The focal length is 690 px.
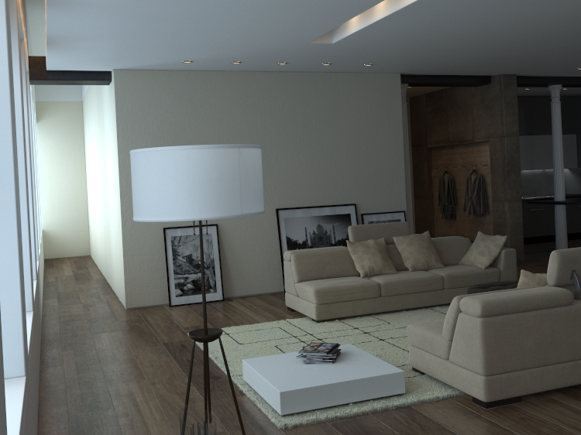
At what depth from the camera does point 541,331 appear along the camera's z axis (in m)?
4.52

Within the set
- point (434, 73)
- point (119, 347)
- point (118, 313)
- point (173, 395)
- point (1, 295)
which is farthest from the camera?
point (434, 73)

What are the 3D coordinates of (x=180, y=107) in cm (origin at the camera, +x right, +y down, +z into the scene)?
(-142, -142, 883)

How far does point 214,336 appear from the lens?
3.70m

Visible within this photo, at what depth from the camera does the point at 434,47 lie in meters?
7.93

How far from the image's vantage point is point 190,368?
12.1ft

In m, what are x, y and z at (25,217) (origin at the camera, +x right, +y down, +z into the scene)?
(-1.89, 0.00, 4.99)

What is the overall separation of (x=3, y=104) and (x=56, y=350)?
4060 mm

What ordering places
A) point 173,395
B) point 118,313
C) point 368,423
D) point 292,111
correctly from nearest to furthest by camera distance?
point 368,423 → point 173,395 → point 118,313 → point 292,111

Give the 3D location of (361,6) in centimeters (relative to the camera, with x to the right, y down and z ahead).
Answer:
(61, -182, 584)

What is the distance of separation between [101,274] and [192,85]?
4851 millimetres

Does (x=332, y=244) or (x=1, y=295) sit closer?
(x=1, y=295)

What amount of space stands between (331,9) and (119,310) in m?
4.74

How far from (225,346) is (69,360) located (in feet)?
4.55

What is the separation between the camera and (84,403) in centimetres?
504

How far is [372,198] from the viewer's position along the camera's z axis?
32.1 feet

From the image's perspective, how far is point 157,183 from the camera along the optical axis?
3.42 meters

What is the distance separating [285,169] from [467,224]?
13.4 ft

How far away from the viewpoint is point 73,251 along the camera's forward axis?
15.6 metres

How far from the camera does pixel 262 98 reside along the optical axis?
9.19 metres

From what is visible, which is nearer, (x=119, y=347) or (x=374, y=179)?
(x=119, y=347)

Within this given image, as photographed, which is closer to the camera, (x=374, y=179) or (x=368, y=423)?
(x=368, y=423)

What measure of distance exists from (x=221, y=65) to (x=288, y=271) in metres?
2.75
